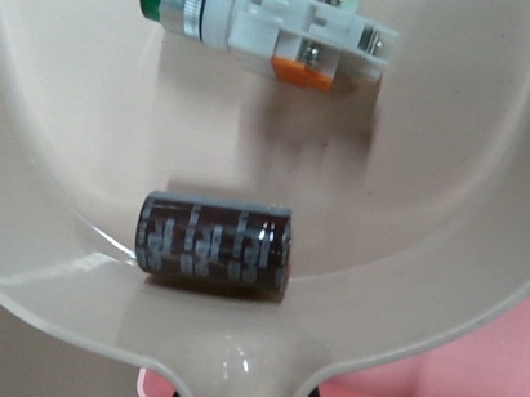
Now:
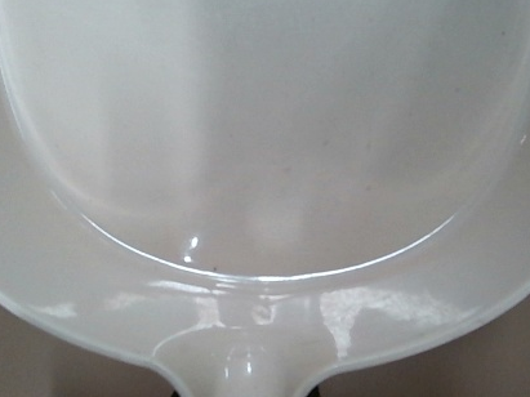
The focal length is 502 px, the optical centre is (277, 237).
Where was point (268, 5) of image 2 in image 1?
out of view
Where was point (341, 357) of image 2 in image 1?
moved
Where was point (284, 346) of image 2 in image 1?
moved
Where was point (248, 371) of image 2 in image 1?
moved
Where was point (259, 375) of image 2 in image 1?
moved
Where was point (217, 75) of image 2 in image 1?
out of view
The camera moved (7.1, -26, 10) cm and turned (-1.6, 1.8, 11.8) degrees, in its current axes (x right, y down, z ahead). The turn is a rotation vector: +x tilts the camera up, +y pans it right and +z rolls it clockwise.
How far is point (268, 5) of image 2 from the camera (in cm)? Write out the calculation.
Match in image 1: out of view, so can't triangulate
Depth by eye: about 19.8 cm
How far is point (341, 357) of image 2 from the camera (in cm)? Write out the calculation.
Match in image 1: it moved, so can't triangulate
Depth by eye: about 15.3 cm
